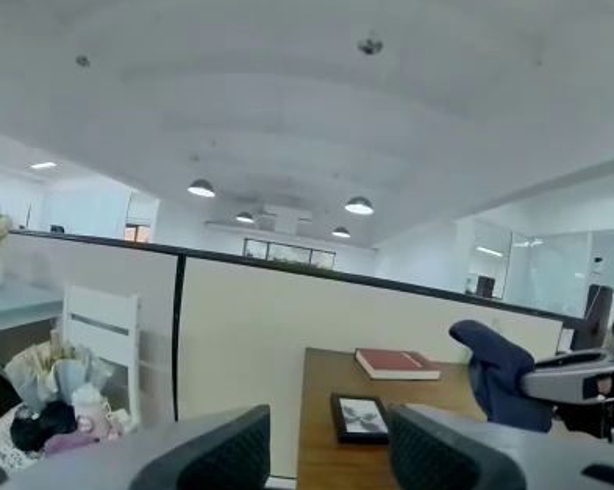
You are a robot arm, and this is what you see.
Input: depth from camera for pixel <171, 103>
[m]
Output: It's 3.446 m away.
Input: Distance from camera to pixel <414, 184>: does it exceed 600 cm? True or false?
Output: false
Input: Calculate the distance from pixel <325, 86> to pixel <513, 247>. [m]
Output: About 3.776 m apart.
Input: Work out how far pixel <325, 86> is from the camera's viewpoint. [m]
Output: Pixel <325, 86> sits about 2.991 m away.
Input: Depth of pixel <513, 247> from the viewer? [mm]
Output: Roughly 3101 mm from the viewpoint.
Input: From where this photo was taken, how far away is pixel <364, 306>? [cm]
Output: Maybe 78.3 cm.
